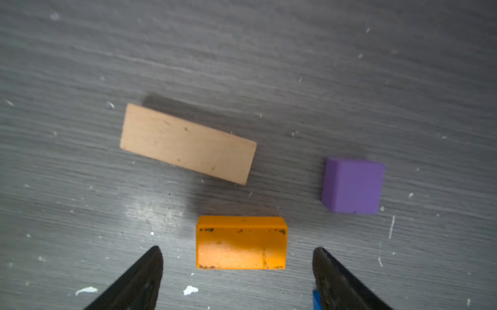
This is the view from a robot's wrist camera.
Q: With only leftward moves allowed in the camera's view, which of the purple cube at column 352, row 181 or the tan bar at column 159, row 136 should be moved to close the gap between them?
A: The purple cube
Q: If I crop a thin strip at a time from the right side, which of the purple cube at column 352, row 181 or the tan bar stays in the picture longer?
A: The tan bar
